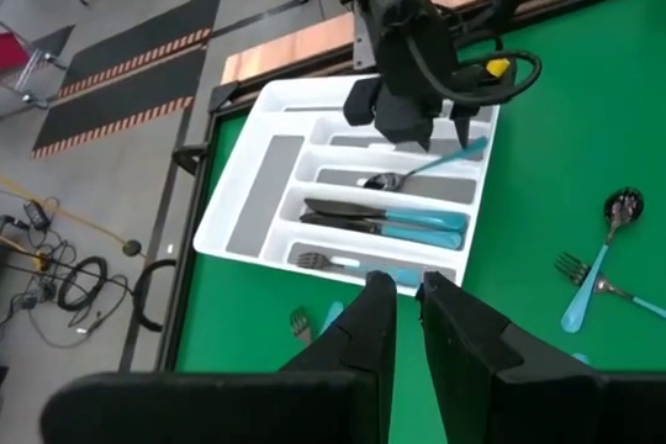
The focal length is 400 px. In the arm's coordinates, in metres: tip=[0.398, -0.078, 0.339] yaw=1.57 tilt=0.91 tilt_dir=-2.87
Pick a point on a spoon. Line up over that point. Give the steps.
Spoon: at (602, 247)
Where the gripper would land: (499, 408)
Error right in the picture ≈ 0.127 m
Error up in the picture ≈ 0.146 m
Picture right, in the arm's axes = (cos(yaw), sin(yaw)) = (cos(1.57), sin(1.57)) = (0.001, 1.000)
Picture up, in the arm's axes = (-sin(yaw), cos(yaw)) = (-1.000, 0.001)
Move = error right × picture right + error up × picture up = 0.127 × (0.001, 1.000) + 0.146 × (-1.000, 0.001) = (-0.146, 0.127) m
Goal = tip + move = (0.398, -0.078) + (-0.146, 0.127) = (0.252, 0.049) m
Distance to move = √((-0.146)² + 0.127²) = 0.194 m
Lined up before moving (within 0.02 m)? 0.194 ≥ 0.02, so no
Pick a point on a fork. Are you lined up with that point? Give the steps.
Fork: at (326, 263)
Where the gripper would land: (499, 408)
Error right in the picture ≈ -0.184 m
Error up in the picture ≈ 0.173 m
Picture right, in the arm's axes = (cos(yaw), sin(yaw)) = (cos(1.57), sin(1.57)) = (0.001, 1.000)
Picture up, in the arm's axes = (-sin(yaw), cos(yaw)) = (-1.000, 0.001)
Move = error right × picture right + error up × picture up = -0.184 × (0.001, 1.000) + 0.173 × (-1.000, 0.001) = (-0.173, -0.184) m
Goal = tip + move = (0.398, -0.078) + (-0.173, -0.184) = (0.225, -0.262) m
Distance to move = √((-0.173)² + (-0.184)²) = 0.253 m
Lined up (within 0.02 m)? 0.253 ≥ 0.02, so no
